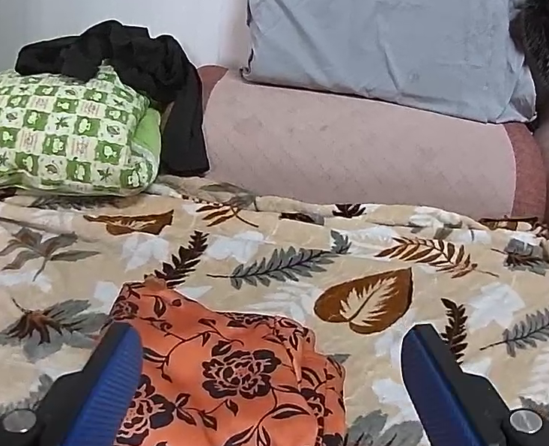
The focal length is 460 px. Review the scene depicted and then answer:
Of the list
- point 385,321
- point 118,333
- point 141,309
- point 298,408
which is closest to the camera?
point 118,333

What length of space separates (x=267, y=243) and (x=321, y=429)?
373 mm

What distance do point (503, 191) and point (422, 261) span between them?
9.90 inches

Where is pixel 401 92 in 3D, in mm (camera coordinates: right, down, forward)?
(264, -268, 901)

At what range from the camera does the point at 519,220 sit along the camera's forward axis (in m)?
0.837

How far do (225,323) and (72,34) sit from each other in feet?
3.149

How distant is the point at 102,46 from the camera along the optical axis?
0.836 meters

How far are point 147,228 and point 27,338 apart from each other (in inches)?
11.82

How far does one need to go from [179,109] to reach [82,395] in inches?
32.78

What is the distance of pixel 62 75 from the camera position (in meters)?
0.782

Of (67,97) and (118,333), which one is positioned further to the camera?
(67,97)

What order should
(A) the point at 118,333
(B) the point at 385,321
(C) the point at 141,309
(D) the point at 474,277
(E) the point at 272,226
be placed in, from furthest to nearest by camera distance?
1. (E) the point at 272,226
2. (D) the point at 474,277
3. (B) the point at 385,321
4. (C) the point at 141,309
5. (A) the point at 118,333

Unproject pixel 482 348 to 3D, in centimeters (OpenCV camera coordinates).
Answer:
(28.1, 17.1, 56.2)

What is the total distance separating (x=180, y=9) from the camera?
39.98 inches

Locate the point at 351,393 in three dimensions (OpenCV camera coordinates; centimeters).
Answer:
(8.7, 19.3, 48.9)

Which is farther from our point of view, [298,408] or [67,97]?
[67,97]

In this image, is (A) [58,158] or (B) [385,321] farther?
(A) [58,158]

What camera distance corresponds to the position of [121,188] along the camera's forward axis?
751 mm

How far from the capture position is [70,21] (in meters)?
1.046

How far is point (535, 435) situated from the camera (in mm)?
73

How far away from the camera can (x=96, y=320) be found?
546mm

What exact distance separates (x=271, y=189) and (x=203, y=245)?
207 millimetres

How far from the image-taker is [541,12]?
0.827 meters
